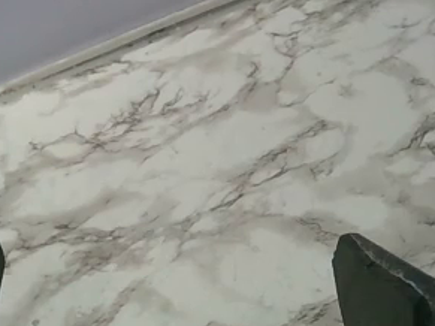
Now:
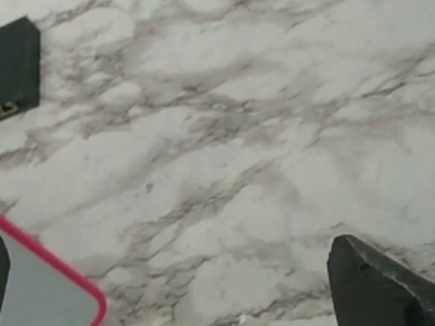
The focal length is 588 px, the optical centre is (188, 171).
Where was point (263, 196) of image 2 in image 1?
[141, 311]
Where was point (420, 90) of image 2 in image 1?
[256, 197]
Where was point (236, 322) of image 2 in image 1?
out of view
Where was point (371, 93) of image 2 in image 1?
[218, 206]
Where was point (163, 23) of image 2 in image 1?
[30, 172]
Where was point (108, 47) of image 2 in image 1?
out of view
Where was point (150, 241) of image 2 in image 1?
out of view
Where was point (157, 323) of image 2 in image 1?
out of view
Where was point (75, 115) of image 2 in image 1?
out of view
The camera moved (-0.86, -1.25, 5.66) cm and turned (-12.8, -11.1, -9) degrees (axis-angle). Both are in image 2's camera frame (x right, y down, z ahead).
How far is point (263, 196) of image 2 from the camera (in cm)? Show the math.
Same point in image 1: (141, 311)
Lens distortion: small
Corrected for the turn = (141, 311) rotated by (12.8, 11.1, 9) degrees = (244, 177)
Parallax in x = 244 - 263 = -19 px
Pixels from centre = 244 - 188 = 56 px
Depth = (focal length * move right - pixels from centre * move ahead) / parallax = (588 * (-0.86) - 56 * 5.66) / (-19) = (-505.68 - 316.96) / (-19) = -822.64 / (-19) = 43.3 cm
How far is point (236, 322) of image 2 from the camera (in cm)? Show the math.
Same point in image 1: out of view, so can't triangulate
Depth ~ 39.3 cm
